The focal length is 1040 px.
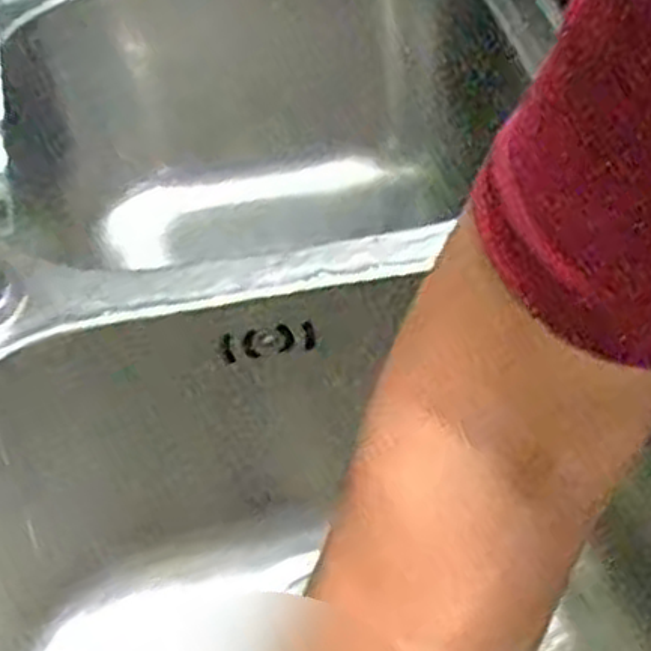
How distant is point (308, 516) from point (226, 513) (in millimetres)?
44

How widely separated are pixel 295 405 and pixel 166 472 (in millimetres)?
74

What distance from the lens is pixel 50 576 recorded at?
0.51 meters

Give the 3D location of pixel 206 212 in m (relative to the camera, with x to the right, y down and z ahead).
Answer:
(-0.085, -0.080, 0.766)

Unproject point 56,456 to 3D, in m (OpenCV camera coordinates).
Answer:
(-0.125, 0.062, 0.493)

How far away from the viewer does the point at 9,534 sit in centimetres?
49.6

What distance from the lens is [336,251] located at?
1.577ft

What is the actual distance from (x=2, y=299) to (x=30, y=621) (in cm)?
16.3

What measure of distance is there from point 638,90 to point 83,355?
0.30 metres

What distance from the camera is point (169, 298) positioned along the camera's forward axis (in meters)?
0.47

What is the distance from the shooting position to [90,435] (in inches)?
19.61

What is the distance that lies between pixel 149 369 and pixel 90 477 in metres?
0.06

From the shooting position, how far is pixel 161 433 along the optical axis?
516mm

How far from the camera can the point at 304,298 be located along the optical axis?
47.6 cm

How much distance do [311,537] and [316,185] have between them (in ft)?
1.03

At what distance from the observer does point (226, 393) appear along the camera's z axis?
0.52 meters

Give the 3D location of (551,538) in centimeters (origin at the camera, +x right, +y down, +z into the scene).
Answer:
(6.4, 6.1, 28.7)

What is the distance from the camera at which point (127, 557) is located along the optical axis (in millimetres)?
533
